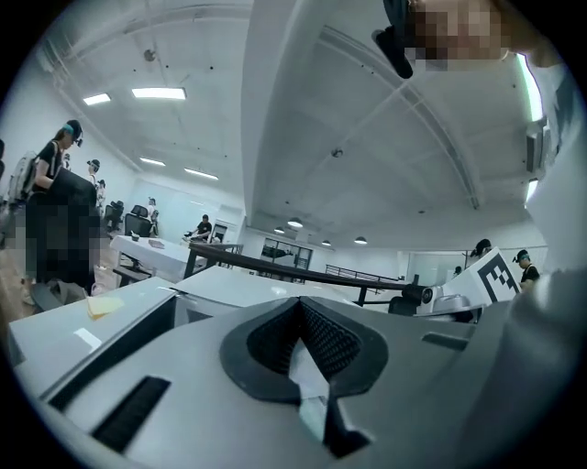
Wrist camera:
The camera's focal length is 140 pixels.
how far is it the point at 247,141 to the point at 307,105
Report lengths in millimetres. 1409 millimetres
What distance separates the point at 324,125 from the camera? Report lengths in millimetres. 2140 millimetres
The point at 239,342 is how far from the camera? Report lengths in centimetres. 4.7 centimetres
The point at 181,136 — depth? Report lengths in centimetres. 270.0 centimetres
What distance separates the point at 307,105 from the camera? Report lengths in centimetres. 181.0 centimetres
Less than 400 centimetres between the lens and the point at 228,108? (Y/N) Y
